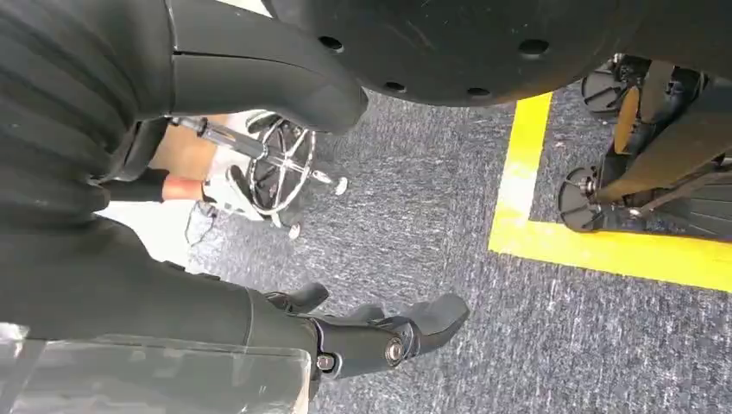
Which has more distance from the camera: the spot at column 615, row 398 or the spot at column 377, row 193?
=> the spot at column 377, row 193
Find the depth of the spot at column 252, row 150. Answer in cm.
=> 101.2 cm
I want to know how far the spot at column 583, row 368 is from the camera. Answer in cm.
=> 52.3 cm
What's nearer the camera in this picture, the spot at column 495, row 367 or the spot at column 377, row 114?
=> the spot at column 495, row 367
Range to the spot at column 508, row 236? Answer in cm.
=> 64.7 cm
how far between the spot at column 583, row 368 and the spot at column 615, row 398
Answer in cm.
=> 4.8 cm
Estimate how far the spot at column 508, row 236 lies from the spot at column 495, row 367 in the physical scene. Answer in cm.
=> 21.9 cm
